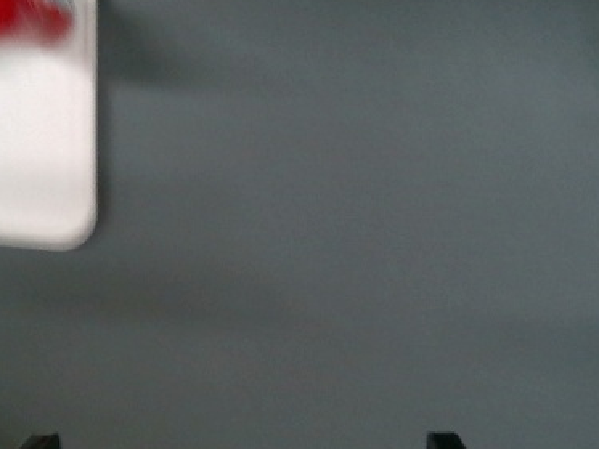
Please report the distance between the lens and the spot at pixel x=275, y=347. Use inches.
Answer:
~20.5 inches
Am I right that the spot at pixel x=334, y=167 is closer to the camera than the spot at pixel x=7, y=5, or not? (yes/no)
Answer:
No
Range to the spot at pixel x=286, y=313, in inches?
Answer:
~20.2 inches
What is the distance between the camera and the spot at pixel x=85, y=204, in inches?
Answer:
~19.1 inches
